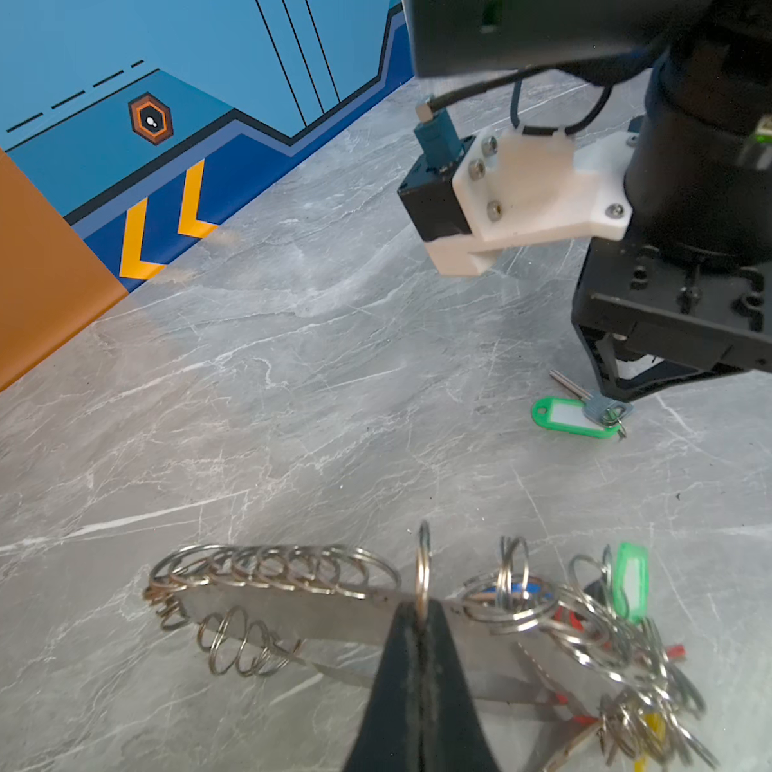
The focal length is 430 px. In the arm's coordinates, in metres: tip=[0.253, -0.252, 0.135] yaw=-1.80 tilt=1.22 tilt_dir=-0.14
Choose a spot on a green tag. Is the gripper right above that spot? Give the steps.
Green tag: at (558, 413)
Where the gripper would land: (483, 712)
Gap right in the image ≈ 0.059 m
Gap up in the image ≈ 0.131 m
Image right, in the arm's axes = (cos(yaw), sin(yaw)) = (cos(-1.80), sin(-1.80)) = (-0.227, -0.974)
Image up, in the arm's axes = (-sin(yaw), cos(yaw)) = (0.974, -0.227)
Move = gap right · image right + gap up · image up = 0.059 · (-0.227, -0.974) + 0.131 · (0.974, -0.227) = (0.114, -0.087) m
Target = tip + move = (0.253, -0.252) + (0.114, -0.087) = (0.367, -0.339) m
Distance to move = √(0.114² + (-0.087)²) = 0.143 m
Lined up (within 0.02 m)? 0.143 ≥ 0.02, so no
